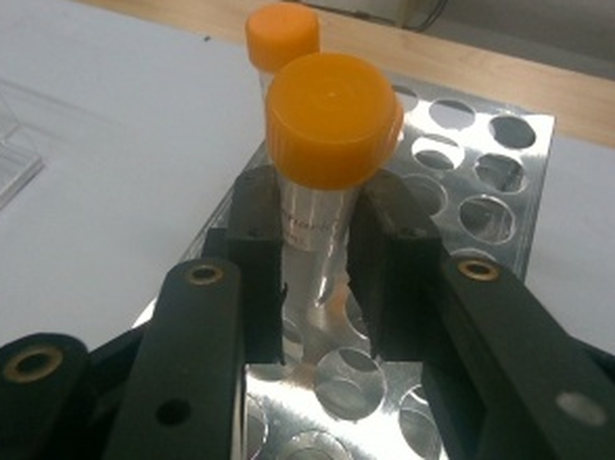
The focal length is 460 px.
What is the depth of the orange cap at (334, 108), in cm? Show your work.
Real size ≈ 2.0 cm
Endpoints: (334, 55), (334, 189)
Size in the image = 189 − 55 = 134 px
Depth = focal length × real size ÷ size in the image = 460 × 2.0 ÷ 134 = 6.9 cm
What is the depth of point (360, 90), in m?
0.065
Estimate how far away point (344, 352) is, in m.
0.120
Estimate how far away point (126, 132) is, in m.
0.283
